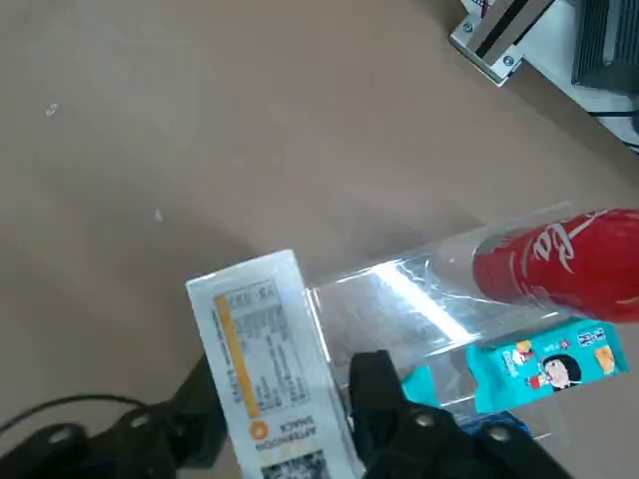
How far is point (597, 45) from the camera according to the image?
1.333 feet

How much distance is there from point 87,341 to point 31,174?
0.198m

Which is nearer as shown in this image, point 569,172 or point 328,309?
point 328,309

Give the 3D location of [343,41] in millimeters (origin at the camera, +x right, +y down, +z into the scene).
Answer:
(25, -233, 443)

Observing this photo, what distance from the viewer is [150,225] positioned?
42.8 centimetres

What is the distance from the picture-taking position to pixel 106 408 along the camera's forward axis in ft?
1.364

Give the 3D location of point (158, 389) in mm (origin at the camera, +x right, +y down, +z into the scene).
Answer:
(-179, 159, 418)

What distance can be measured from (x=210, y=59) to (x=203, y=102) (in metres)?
0.051

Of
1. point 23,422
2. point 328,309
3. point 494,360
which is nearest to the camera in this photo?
point 328,309

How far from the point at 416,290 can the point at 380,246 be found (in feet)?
0.502

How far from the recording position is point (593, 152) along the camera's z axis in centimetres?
44.2

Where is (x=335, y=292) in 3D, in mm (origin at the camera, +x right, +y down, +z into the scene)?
(10, 36, 280)

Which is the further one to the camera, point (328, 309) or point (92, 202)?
point (92, 202)

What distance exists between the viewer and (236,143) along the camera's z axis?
43.4cm

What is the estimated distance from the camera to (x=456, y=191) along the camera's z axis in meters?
0.436

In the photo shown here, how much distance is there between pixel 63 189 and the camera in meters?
0.428

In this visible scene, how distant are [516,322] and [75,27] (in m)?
0.546

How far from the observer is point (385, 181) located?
0.435 meters

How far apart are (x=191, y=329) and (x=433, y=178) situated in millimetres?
318

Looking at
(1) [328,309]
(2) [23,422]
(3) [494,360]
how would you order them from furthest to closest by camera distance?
1. (2) [23,422]
2. (3) [494,360]
3. (1) [328,309]

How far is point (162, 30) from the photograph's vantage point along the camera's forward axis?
0.440m

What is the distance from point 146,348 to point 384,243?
11.27 inches
